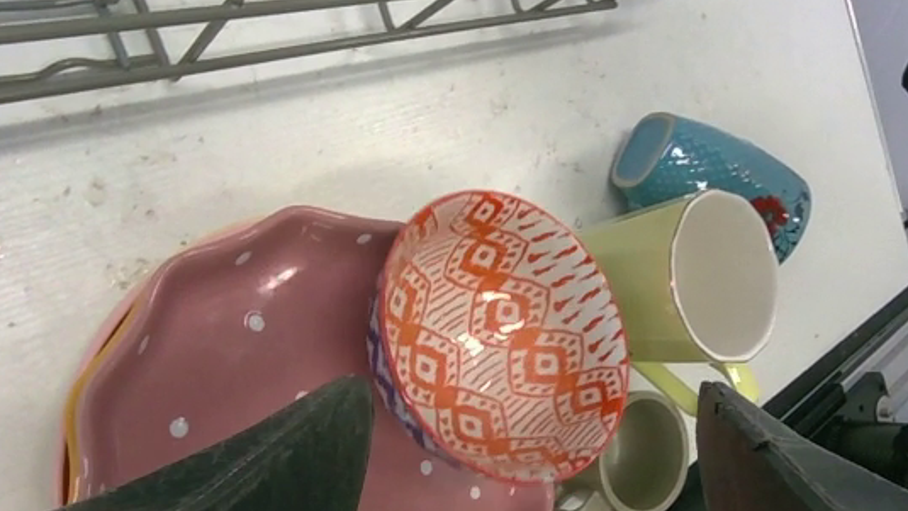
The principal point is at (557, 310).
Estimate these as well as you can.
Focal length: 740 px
With x right, y down, z forward as the camera axes, give the position of the blue mug relative to the gripper's fingertips in cm. Answer: (7.4, -10.3, 26.4)
